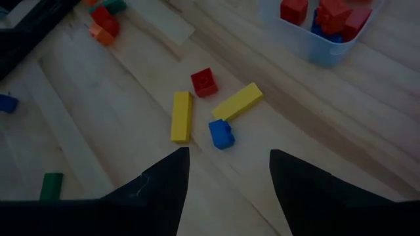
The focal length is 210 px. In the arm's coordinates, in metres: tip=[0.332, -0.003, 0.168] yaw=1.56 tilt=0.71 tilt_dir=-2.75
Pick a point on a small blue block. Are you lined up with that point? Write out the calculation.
Small blue block: at (222, 133)
Going straight down, the gripper lands at: (265, 170)
Gap right in the picture ≈ -0.047 m
Gap up in the picture ≈ 0.045 m
Picture right, in the arm's axes = (cos(yaw), sin(yaw)) = (cos(1.56), sin(1.56)) = (0.011, 1.000)
Picture up, in the arm's axes = (-sin(yaw), cos(yaw)) = (-1.000, 0.011)
Move = gap right × picture right + gap up × picture up = -0.047 × (0.011, 1.000) + 0.045 × (-1.000, 0.011) = (-0.046, -0.047) m
Goal = tip + move = (0.332, -0.003) + (-0.046, -0.047) = (0.286, -0.050) m
Length of the move = √((-0.046)² + (-0.047)²) = 0.066 m
Lined up (within 0.02 m)? 0.066 ≥ 0.02, so no
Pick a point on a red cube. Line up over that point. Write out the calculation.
Red cube: at (205, 81)
Going straight down, the gripper lands at: (265, 170)
Gap right in the picture ≈ -0.076 m
Gap up in the picture ≈ 0.127 m
Picture right, in the arm's axes = (cos(yaw), sin(yaw)) = (cos(1.56), sin(1.56)) = (0.011, 1.000)
Picture up, in the arm's axes = (-sin(yaw), cos(yaw)) = (-1.000, 0.011)
Move = gap right × picture right + gap up × picture up = -0.076 × (0.011, 1.000) + 0.127 × (-1.000, 0.011) = (-0.128, -0.075) m
Goal = tip + move = (0.332, -0.003) + (-0.128, -0.075) = (0.204, -0.078) m
Length of the move = √((-0.128)² + (-0.075)²) = 0.148 m
Already lined up (within 0.02 m)? 0.148 ≥ 0.02, so no
